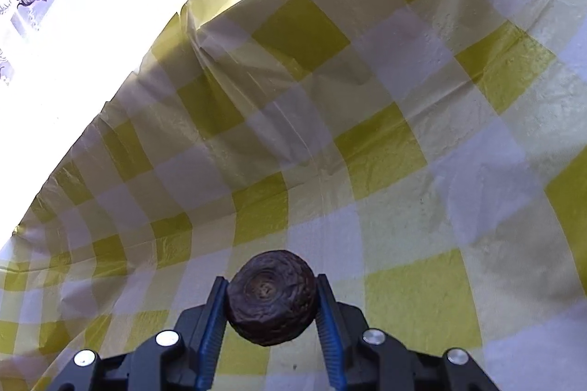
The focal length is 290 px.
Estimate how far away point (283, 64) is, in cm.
20.2
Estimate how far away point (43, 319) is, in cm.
29.2
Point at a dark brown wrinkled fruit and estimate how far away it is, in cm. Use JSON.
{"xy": [272, 305], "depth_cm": 10.0}
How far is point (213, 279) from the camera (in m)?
0.23
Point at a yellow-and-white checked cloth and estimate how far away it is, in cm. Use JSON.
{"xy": [421, 113], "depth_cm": 16.4}
